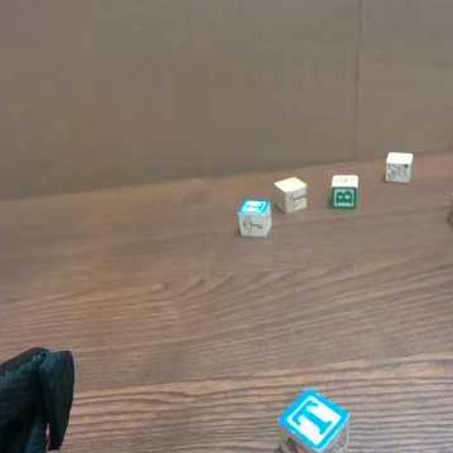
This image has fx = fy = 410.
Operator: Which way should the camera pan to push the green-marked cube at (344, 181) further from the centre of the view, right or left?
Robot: left
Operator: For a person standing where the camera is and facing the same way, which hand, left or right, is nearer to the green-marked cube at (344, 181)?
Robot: right
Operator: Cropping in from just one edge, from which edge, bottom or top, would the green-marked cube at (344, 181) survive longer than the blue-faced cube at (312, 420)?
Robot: bottom
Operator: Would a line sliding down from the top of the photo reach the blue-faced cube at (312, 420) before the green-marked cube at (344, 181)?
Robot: no
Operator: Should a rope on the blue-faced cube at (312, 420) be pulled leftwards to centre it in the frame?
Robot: yes
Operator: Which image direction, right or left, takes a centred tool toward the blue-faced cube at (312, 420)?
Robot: right
